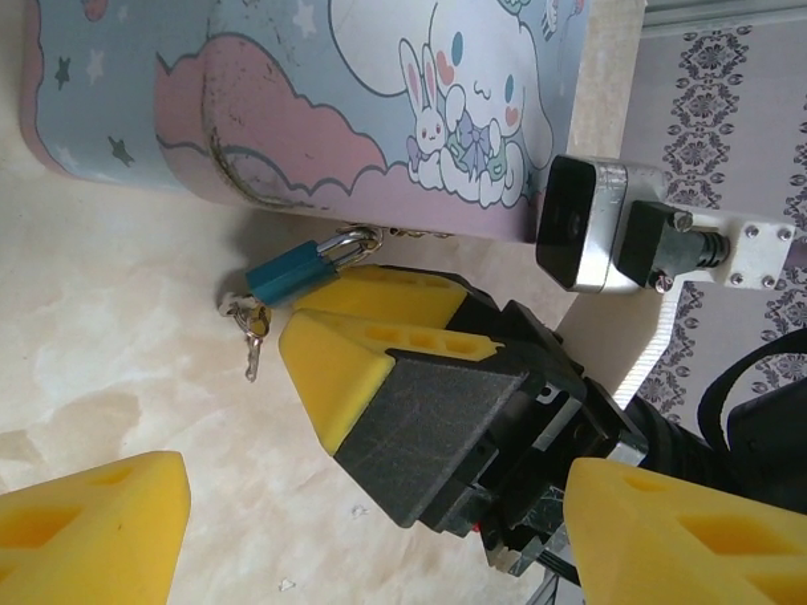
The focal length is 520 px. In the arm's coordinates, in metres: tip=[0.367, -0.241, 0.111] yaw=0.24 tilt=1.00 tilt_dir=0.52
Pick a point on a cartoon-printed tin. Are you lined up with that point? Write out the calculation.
Cartoon-printed tin: at (356, 88)
Where the gripper would land if lowered straight down: (96, 370)
Error right in the picture ≈ 0.018 m
Error up in the picture ≈ 0.071 m
Picture right, in the arm's axes = (cos(yaw), sin(yaw)) = (cos(0.24), sin(0.24)) = (0.971, 0.238)
Picture up, in the arm's axes = (-sin(yaw), cos(yaw)) = (-0.238, 0.971)
Move = error right × picture right + error up × picture up = 0.018 × (0.971, 0.238) + 0.071 × (-0.238, 0.971) = (0.001, 0.073) m
Target = tip + move = (0.367, -0.241) + (0.001, 0.073) = (0.368, -0.168) m
Length of the move = √(0.001² + 0.073²) = 0.073 m
Lined up (within 0.02 m)? 0.073 ≥ 0.02, so no
